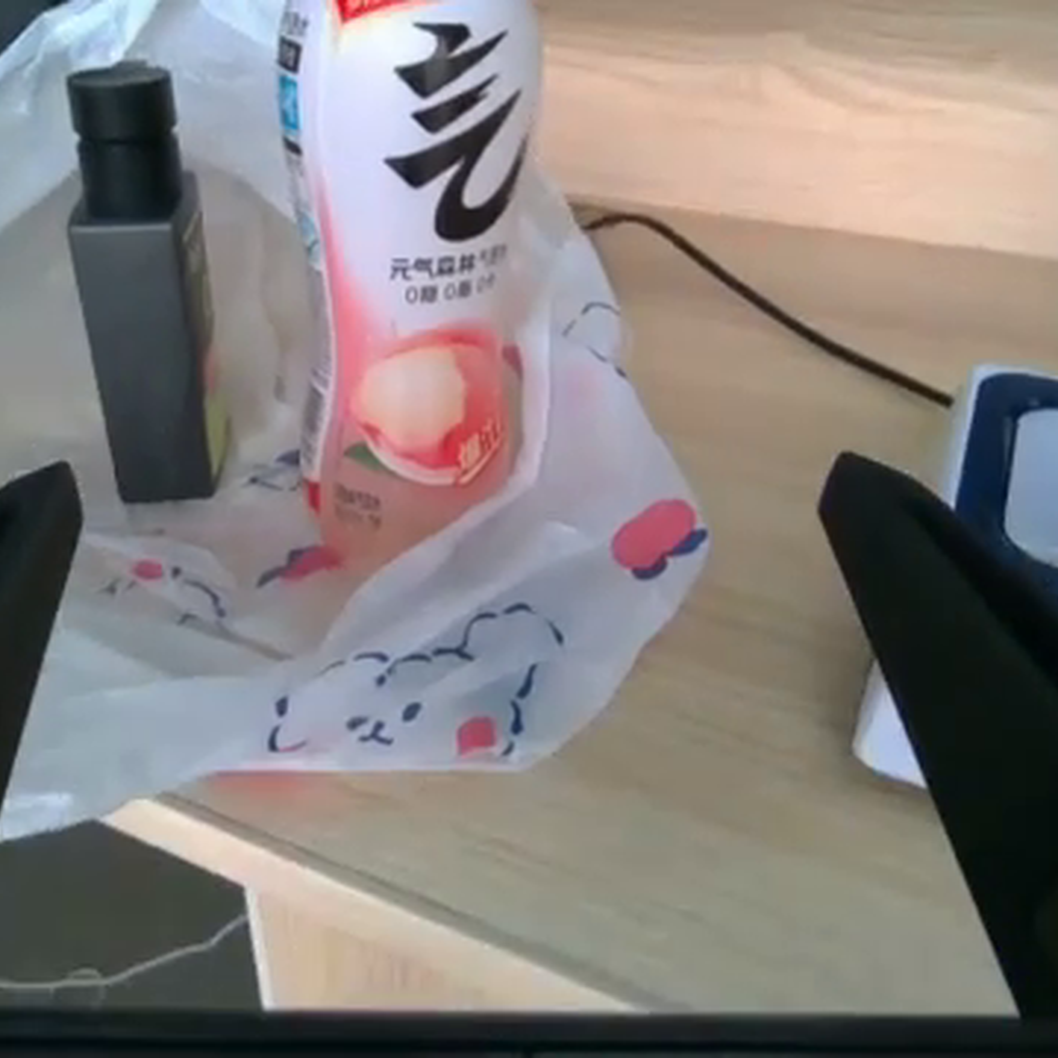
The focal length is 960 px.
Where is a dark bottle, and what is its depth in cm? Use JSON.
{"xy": [139, 254], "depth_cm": 28.1}
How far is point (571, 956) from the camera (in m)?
0.238
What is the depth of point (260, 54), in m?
0.331
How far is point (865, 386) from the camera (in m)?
0.420
